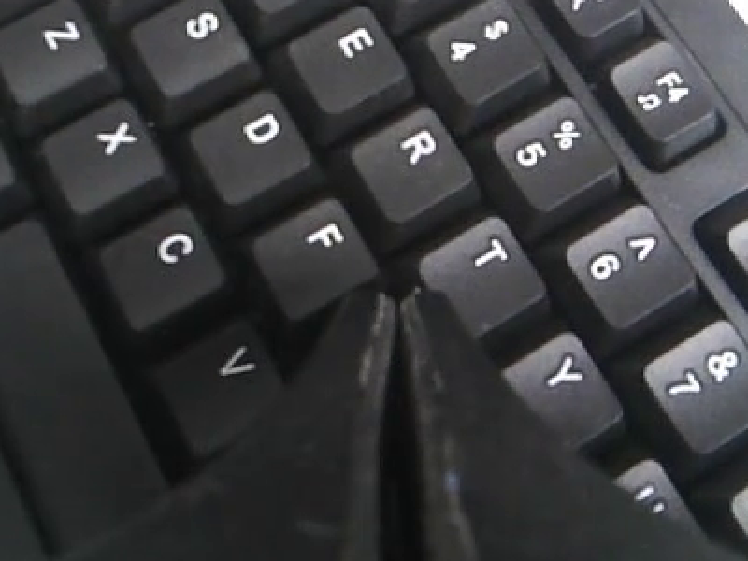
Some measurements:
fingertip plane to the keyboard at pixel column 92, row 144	25 mm
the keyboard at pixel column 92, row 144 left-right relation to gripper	left
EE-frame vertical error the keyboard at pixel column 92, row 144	27 mm up
